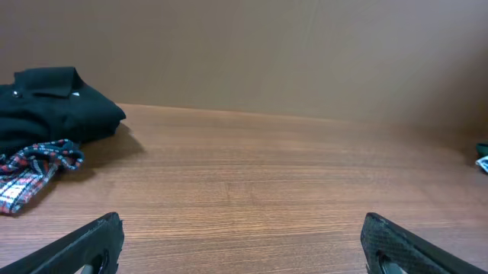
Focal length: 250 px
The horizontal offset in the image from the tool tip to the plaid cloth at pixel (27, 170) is 0.274 m to the left.
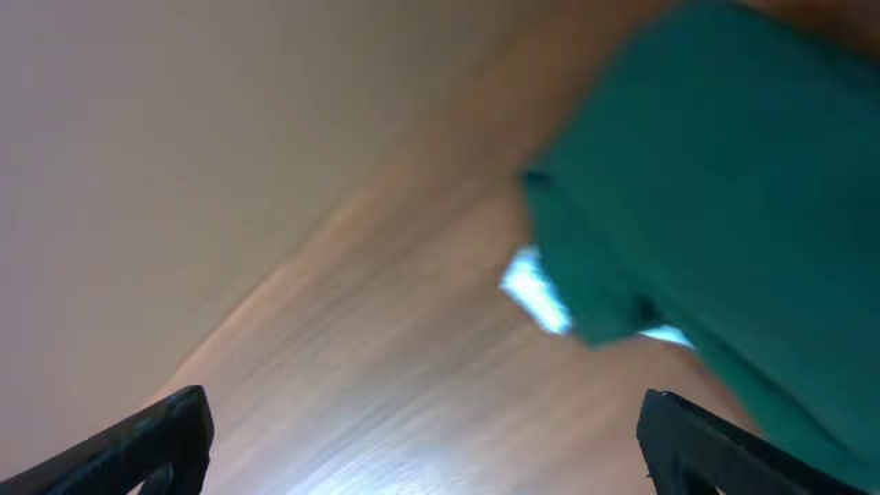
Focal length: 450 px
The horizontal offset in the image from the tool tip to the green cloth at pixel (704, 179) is 0.146 m to the right.
